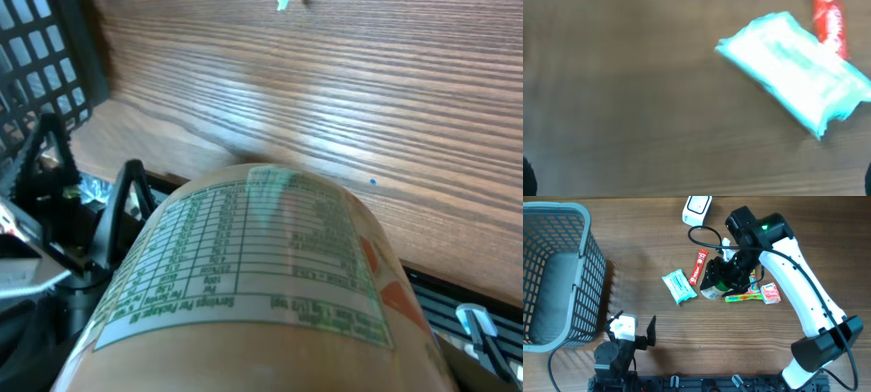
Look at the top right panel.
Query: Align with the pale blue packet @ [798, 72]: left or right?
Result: The answer is right.
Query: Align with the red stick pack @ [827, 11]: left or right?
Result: The answer is right.
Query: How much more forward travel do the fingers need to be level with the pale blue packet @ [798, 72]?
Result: Still 17.6 cm.
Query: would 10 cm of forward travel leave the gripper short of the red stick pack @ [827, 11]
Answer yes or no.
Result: yes
